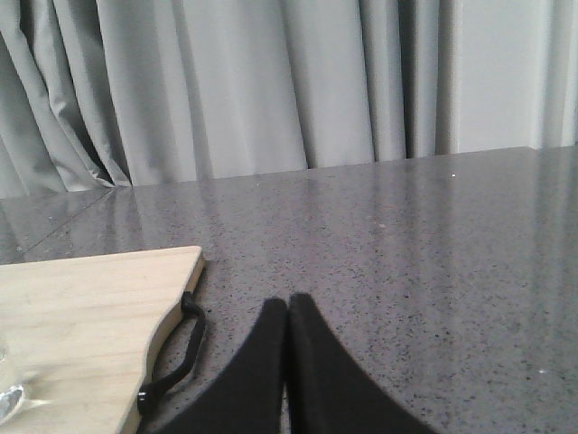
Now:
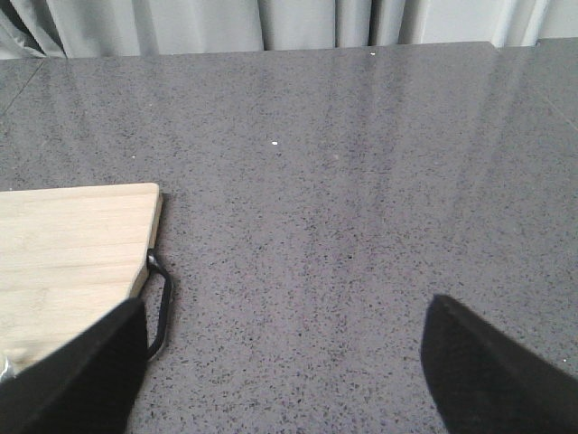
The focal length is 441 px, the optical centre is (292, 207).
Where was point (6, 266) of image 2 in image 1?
[38, 310]
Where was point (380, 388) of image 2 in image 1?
[461, 412]
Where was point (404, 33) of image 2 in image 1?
[439, 147]
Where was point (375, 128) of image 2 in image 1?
[421, 205]
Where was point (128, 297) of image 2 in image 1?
[158, 326]
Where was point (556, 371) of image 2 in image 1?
on the gripper
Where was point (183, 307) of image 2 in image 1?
[217, 344]
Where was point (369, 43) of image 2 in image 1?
[408, 157]
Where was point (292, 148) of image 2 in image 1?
[336, 223]
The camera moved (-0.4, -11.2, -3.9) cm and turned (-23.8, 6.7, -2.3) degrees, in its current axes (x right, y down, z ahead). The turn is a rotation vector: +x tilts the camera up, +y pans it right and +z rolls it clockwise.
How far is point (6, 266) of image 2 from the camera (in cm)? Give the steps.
Match in image 1: (38, 310)
Lens distortion: small
With the camera's turn undone = (38, 310) rotated by (23.8, -6.7, 2.3) degrees = (-35, 112)
Shift in y = 112 - 266 = -154 px
Pixels from centre = 112 - 207 = -95 px
Depth = (focal length × move down - pixels from centre × move ahead) / shift = (441 × (-11.2) - (-95) × (-3.9)) / (-154) = (-4939.2 - 370.5) / (-154) = -5309.7 / (-154) = 34.5 cm
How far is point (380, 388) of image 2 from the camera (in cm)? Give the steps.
Match in image 1: (461, 412)
Lens distortion: small
With the camera's turn undone = (461, 412) rotated by (23.8, -6.7, 2.3) degrees = (387, 217)
Shift in y = 217 - 388 = -171 px
Pixels from centre = 217 - 207 = 10 px
Depth = (focal length × move down - pixels from centre × move ahead) / shift = (441 × (-11.2) - 10 × (-3.9)) / (-171) = (-4939.2 - (-39)) / (-171) = -4900.2 / (-171) = 28.7 cm
